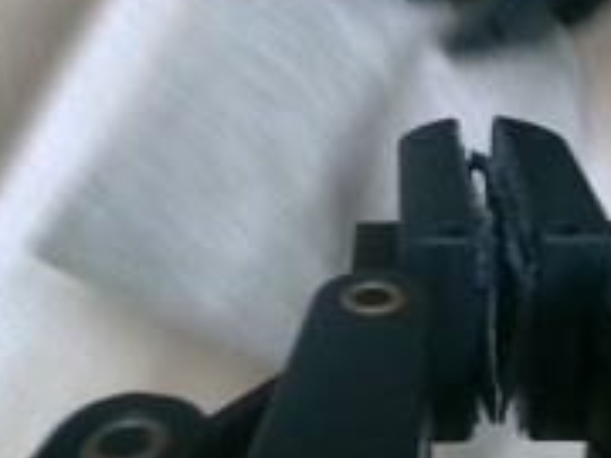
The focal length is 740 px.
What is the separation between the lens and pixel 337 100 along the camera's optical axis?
14.3 centimetres

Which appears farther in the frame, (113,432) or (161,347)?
(161,347)

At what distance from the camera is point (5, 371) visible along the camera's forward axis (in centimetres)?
14.1

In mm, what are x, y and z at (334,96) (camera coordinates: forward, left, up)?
(143, -6, 26)

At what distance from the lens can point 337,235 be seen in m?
0.137

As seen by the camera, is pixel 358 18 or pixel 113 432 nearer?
pixel 113 432

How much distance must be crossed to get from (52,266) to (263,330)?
0.133 ft

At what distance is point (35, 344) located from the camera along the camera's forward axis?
0.142 m

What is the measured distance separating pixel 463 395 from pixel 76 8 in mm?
111

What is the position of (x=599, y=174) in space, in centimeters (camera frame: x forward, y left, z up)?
(14.7, -6.1, 1.1)

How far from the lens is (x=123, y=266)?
139 millimetres

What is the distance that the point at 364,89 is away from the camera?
0.143 m

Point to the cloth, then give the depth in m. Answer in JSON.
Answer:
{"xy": [246, 157], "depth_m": 0.142}

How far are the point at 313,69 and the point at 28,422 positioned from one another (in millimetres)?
82

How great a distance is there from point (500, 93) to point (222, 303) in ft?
0.222

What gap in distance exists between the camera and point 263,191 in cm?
14.1

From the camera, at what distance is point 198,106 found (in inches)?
5.69
